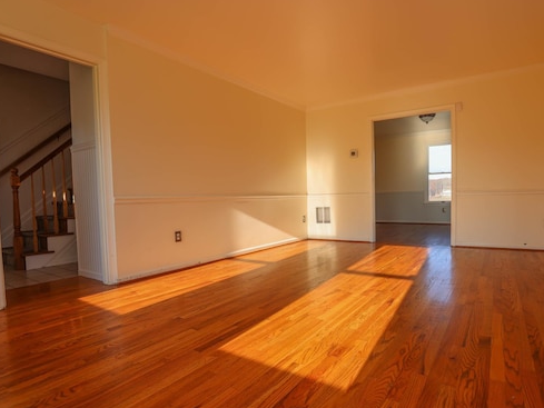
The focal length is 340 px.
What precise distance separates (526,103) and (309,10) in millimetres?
3146

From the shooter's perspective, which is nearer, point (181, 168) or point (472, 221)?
point (181, 168)

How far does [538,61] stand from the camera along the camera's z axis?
3.92 metres

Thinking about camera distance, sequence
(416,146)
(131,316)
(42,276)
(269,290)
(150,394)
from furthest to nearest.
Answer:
(416,146), (42,276), (269,290), (131,316), (150,394)

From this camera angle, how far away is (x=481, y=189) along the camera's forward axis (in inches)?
175

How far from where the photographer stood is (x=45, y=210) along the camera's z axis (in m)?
4.34

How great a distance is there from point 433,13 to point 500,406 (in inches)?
119

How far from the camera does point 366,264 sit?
12.2 ft

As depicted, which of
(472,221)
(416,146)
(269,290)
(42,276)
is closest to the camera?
(269,290)

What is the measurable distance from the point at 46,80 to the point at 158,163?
122 inches

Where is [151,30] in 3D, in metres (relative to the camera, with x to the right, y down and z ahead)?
(-1.11, -1.61, 3.31)

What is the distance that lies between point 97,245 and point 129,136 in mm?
1101

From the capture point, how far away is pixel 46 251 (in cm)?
416

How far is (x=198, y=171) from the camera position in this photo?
13.2ft

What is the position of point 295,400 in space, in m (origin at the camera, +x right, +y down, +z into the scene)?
(0.09, 0.74, 1.25)

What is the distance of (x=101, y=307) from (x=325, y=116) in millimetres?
4548

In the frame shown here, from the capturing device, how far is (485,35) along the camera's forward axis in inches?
129

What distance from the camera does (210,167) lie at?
4.17 metres

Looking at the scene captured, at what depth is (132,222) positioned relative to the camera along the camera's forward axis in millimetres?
3363

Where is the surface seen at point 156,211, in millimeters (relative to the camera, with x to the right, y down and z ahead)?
(-1168, 83, 3557)

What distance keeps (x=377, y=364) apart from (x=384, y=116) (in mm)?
4444

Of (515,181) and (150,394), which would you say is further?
(515,181)

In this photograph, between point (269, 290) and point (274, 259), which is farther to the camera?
point (274, 259)
